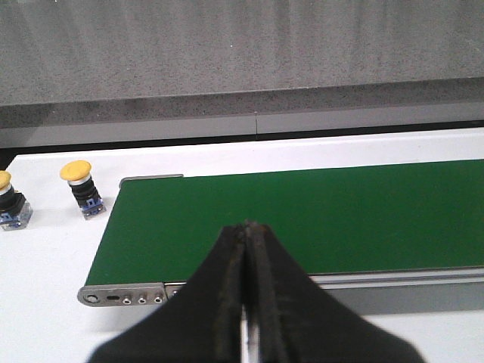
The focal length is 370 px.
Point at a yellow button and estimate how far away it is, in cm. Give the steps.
Location: (76, 170)
Edges: (60, 174), (90, 167)
Size in pixels = √((90 − 60)² + (174 − 167)²) = 31 px
Physical size ≈ 3.7 cm
Depth = focal length × physical size / size in pixels = 370 × 3.7 / 31 = 44.2 cm
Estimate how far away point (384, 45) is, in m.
0.662
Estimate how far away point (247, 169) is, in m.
0.570
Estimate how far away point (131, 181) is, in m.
0.456
